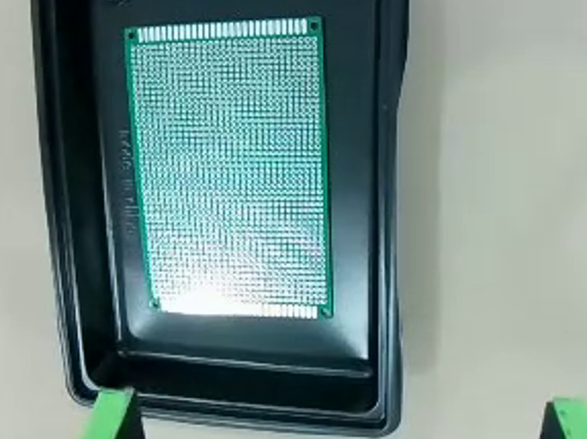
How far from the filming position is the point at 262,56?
10.77 inches

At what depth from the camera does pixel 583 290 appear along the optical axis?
0.271 meters

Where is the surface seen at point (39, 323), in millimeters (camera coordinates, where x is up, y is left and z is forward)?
(-50, 121, 333)

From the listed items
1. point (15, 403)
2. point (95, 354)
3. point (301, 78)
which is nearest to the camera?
point (301, 78)

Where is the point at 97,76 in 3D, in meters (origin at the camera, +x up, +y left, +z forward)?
(0.058, 0.080, 0.288)

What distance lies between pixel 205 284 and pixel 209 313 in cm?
1.3

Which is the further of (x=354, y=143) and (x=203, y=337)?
(x=203, y=337)

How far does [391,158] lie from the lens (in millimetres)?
243

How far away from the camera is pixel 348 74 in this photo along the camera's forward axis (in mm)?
268

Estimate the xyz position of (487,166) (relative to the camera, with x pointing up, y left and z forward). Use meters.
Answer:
(0.020, -0.073, 0.267)

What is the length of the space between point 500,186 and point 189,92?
0.126 metres

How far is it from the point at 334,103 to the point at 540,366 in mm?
135

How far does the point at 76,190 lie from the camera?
283 millimetres

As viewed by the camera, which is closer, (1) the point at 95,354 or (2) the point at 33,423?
(1) the point at 95,354

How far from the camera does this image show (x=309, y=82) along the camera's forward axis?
10.73 inches

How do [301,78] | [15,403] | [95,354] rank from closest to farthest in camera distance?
1. [301,78]
2. [95,354]
3. [15,403]

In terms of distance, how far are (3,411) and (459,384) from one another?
0.232 meters

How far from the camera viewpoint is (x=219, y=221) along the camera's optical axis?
29.7 centimetres

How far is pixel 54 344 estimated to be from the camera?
33.5 centimetres

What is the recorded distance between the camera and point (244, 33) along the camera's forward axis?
10.74 inches

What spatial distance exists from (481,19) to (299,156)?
0.283 feet

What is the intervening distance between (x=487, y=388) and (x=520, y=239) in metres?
0.066

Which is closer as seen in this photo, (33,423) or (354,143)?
(354,143)
